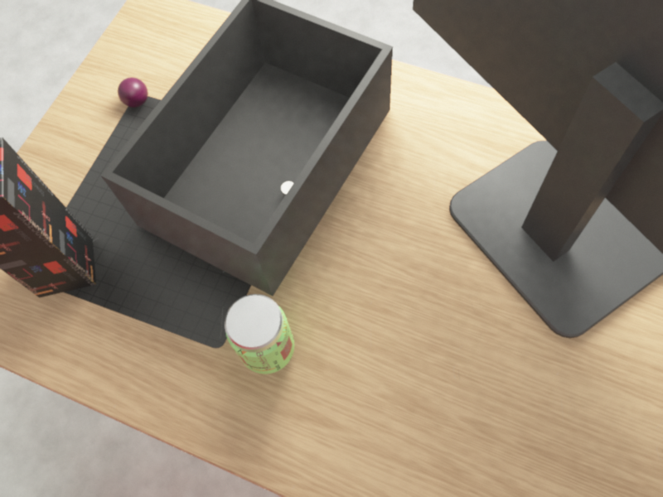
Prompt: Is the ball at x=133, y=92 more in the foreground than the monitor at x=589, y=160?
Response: No.

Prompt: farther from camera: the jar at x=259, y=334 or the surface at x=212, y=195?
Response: The surface at x=212, y=195.

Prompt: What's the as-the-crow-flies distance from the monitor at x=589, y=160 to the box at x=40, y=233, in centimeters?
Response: Approx. 53.2 cm.

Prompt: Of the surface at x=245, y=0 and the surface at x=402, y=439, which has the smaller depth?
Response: The surface at x=402, y=439.

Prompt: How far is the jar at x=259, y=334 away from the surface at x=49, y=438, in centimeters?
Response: Approx. 106.2 cm.

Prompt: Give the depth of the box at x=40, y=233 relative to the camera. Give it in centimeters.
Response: Approx. 64.0 cm.

